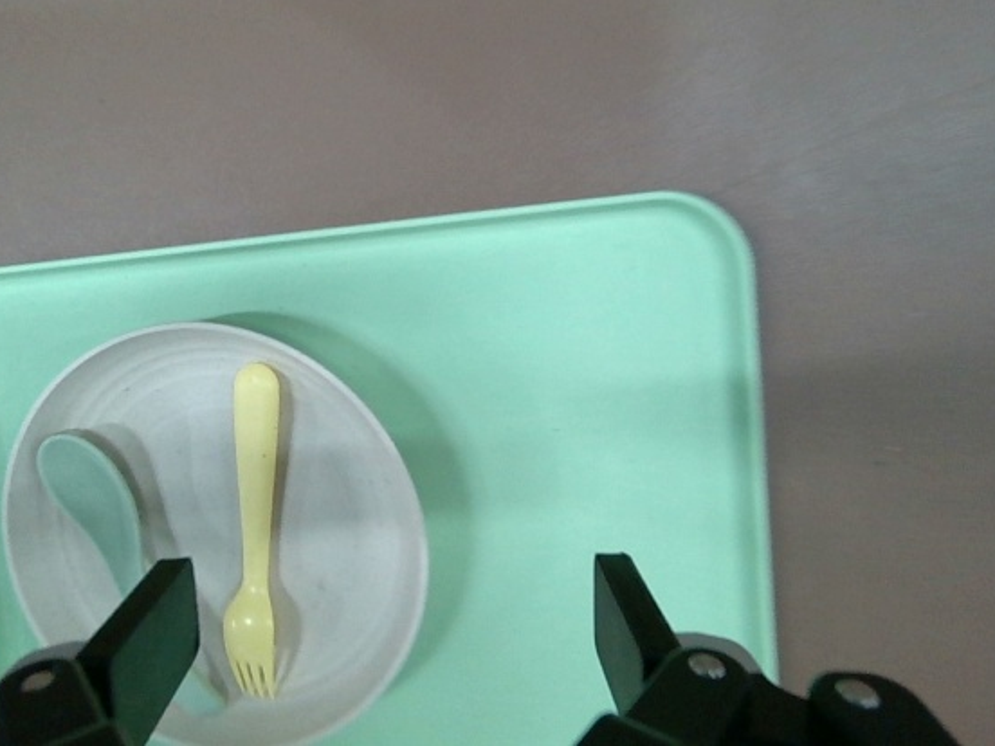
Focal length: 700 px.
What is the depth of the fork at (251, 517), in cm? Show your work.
Physical span: about 15.6 cm
Edge pixels: (249, 692), (253, 364)
Apparent span = sqrt((253 - 249)^2 + (692 - 364)^2) = 328 px
Depth = focal length * physical span / apparent span = 700 * 15.6 / 328 = 33.3 cm
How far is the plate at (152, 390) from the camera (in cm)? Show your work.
Physical span: about 19.5 cm
Edge pixels: (44, 394), (395, 671)
Apparent span = sqrt((395 - 44)^2 + (671 - 394)^2) = 447 px
Depth = focal length * physical span / apparent span = 700 * 19.5 / 447 = 30.5 cm
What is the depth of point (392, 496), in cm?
30.9
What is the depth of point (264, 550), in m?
0.317
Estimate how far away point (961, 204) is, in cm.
26.7
